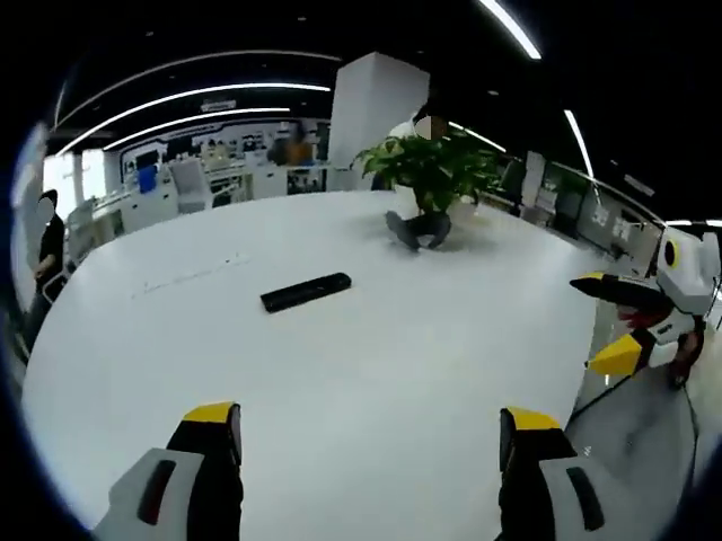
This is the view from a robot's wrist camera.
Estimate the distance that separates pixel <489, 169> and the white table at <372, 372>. about 57.5 centimeters
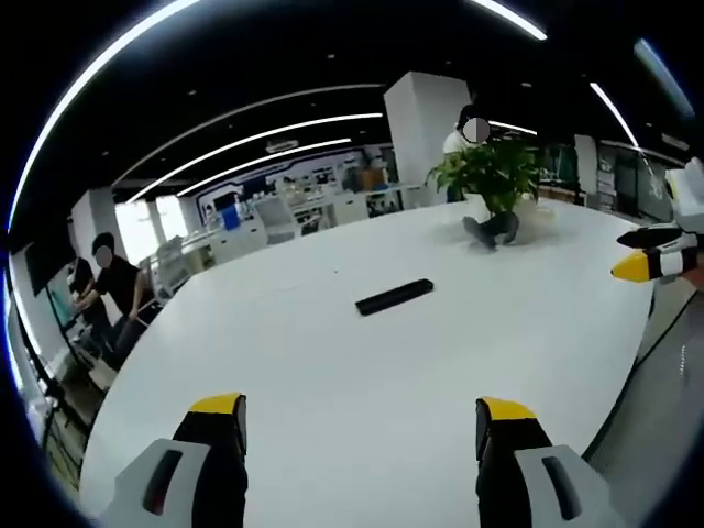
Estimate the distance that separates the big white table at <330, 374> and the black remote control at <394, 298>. about 18.6 centimeters
